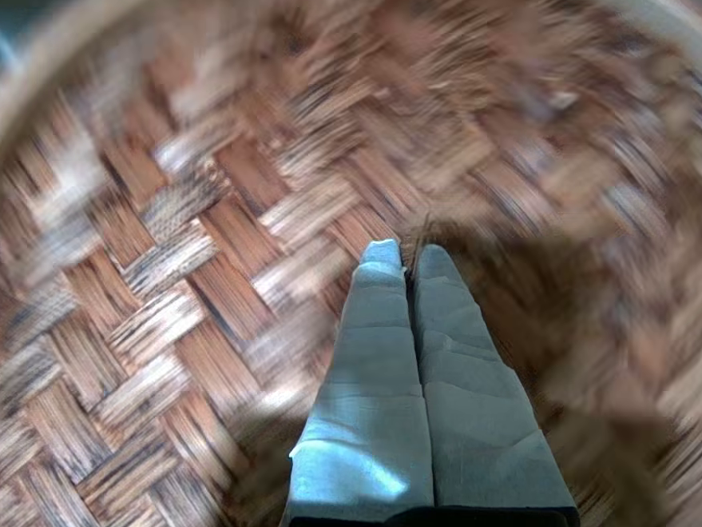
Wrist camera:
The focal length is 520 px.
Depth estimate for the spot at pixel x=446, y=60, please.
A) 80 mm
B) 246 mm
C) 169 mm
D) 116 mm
C) 169 mm
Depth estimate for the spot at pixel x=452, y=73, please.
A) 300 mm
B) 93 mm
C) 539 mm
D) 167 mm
D) 167 mm
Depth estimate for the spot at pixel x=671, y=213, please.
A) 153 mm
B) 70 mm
A) 153 mm
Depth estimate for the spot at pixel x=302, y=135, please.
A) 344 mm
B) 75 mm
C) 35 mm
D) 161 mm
D) 161 mm
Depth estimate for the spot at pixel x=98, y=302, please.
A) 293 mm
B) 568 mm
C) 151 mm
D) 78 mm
C) 151 mm
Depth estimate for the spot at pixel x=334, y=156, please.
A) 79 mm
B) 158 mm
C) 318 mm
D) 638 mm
B) 158 mm
